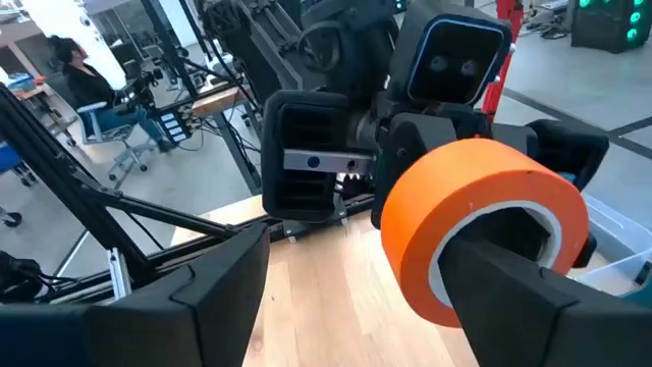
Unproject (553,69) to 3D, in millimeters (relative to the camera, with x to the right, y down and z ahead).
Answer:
(1946, -955, 2797)

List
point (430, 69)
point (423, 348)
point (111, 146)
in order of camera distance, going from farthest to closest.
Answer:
point (111, 146) → point (423, 348) → point (430, 69)

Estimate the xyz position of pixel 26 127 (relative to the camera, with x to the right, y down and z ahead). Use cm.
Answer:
(-44.7, -8.1, 49.1)

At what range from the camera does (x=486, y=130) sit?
0.518 ft

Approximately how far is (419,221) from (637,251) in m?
0.427

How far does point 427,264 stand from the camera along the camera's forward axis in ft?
0.329

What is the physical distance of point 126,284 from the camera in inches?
23.99

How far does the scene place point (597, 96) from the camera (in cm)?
228.3

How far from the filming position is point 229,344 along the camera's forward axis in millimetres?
75

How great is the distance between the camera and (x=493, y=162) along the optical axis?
0.093 m

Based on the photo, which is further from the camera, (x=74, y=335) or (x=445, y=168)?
(x=445, y=168)

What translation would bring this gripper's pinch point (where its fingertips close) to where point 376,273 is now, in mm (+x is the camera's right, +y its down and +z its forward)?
(70, 127, 415)

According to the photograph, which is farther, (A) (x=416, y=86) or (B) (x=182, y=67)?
(B) (x=182, y=67)

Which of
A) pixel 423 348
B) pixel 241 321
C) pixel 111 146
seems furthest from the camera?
pixel 111 146

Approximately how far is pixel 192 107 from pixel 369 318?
168.1 centimetres

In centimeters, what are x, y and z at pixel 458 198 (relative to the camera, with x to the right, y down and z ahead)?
(3.7, 0.4, 9.1)

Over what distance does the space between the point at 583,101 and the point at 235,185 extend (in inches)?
100.86

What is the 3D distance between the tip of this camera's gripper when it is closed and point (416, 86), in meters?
0.111

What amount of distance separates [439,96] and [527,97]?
287.8cm

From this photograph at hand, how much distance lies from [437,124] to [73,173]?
0.608 metres

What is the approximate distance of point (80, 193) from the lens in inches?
21.59

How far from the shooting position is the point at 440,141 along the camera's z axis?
0.439 ft

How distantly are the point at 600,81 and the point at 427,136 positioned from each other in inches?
123.55

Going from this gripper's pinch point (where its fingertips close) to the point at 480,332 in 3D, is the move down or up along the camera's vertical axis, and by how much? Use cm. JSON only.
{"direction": "down", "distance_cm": 1.9}

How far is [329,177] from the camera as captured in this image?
180 millimetres

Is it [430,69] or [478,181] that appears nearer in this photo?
[478,181]

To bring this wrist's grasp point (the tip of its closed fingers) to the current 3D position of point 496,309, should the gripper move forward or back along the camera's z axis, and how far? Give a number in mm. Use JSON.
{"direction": "back", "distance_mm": 34}
